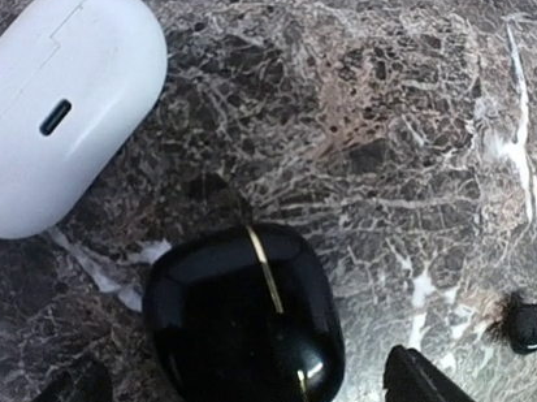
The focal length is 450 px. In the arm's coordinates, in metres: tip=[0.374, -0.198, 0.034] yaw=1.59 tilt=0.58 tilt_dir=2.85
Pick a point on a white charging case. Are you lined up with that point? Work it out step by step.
White charging case: pixel (72, 78)
Spot straight below the gripper: (249, 378)
Offset right in the image ~ -0.038 m
Offset up in the image ~ 0.068 m
Image right, in the arm's axes = (cos(yaw), sin(yaw)) = (cos(1.59), sin(1.59)) = (-0.019, 1.000)
Image up, in the arm's axes = (-sin(yaw), cos(yaw)) = (-1.000, -0.019)
Move = offset right * image right + offset up * image up = -0.038 * (-0.019, 1.000) + 0.068 * (-1.000, -0.019) = (-0.067, -0.039) m
Target = tip + move = (0.374, -0.198) + (-0.067, -0.039) = (0.307, -0.237) m
Length of the move = sqrt((-0.067)**2 + (-0.039)**2) = 0.078 m
Lined up (within 0.02 m)? 0.078 >= 0.02, so no
